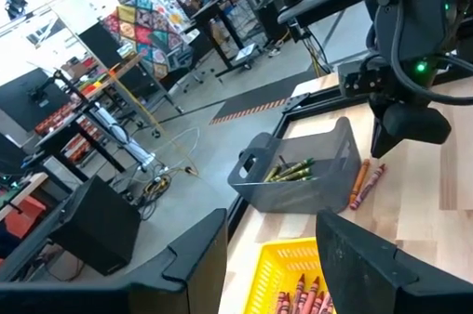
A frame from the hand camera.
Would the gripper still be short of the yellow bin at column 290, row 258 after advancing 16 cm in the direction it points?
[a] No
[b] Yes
b

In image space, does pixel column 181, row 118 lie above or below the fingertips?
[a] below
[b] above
b

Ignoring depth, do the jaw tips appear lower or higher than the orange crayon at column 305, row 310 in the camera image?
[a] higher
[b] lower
a

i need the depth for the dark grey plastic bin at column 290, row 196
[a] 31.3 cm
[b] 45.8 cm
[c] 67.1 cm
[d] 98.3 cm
b

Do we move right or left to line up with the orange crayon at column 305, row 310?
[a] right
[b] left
a

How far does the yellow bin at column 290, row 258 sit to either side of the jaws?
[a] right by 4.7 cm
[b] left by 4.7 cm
a

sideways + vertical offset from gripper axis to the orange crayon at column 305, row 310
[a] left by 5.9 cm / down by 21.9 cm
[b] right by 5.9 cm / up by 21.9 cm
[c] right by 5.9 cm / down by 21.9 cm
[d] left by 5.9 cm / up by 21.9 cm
c

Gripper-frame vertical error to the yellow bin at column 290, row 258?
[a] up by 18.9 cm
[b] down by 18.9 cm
b

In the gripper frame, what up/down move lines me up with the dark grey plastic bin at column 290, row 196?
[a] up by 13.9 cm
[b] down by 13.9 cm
b

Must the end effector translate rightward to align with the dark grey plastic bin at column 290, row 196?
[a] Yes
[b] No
a

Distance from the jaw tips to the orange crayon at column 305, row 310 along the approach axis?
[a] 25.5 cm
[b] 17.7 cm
b

